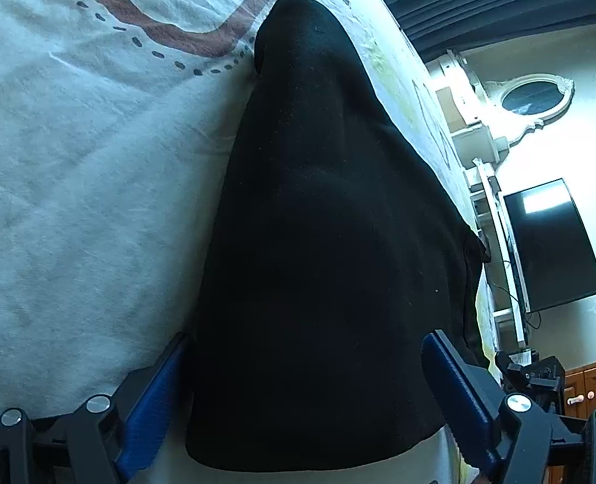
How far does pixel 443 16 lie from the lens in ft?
7.39

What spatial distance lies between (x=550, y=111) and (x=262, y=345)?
3.05 metres

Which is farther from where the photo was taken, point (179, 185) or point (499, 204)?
point (499, 204)

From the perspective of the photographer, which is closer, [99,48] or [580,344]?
[99,48]

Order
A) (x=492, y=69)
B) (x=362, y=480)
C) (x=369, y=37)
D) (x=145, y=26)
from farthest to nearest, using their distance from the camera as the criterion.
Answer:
(x=492, y=69)
(x=369, y=37)
(x=362, y=480)
(x=145, y=26)

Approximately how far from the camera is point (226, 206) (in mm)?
118

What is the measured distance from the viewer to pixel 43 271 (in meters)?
0.07

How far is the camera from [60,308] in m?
0.07

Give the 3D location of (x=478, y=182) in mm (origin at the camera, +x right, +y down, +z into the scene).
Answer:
(1235, -415, 2071)

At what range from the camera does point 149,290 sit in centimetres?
9.1

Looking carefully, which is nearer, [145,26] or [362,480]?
[145,26]

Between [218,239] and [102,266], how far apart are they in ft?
0.14

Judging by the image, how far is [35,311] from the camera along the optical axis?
2.40 inches

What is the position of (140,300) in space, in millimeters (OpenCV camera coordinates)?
(-45, 16, 88)

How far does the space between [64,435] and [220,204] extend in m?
0.09

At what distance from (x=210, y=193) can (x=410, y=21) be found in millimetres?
3090

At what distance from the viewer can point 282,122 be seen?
13.0 cm

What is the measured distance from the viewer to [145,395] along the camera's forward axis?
0.234 feet

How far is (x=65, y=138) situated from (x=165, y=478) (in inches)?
4.06

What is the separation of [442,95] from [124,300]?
2.85 meters

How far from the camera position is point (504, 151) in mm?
2261

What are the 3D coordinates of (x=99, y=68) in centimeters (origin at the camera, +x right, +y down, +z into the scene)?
(-7.1, -6.2, 9.4)

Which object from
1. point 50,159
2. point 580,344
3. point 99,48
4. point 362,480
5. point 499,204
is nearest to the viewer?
point 50,159
